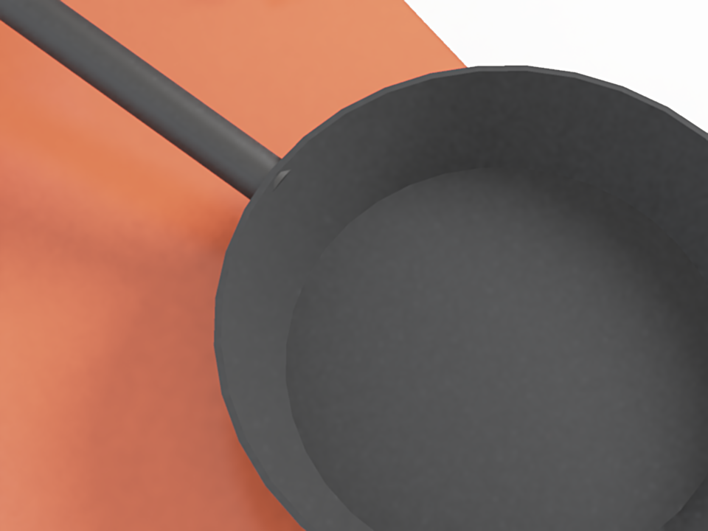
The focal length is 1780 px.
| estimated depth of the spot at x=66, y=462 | 727 millimeters |
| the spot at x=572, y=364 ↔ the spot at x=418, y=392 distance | 66 millimeters |
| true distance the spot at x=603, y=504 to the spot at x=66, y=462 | 219 millimeters |
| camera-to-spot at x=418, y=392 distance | 736 millimeters |
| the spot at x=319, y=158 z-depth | 749 millimeters |
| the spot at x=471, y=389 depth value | 736 millimeters |
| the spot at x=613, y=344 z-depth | 745 millimeters |
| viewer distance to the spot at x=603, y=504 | 714 millimeters |
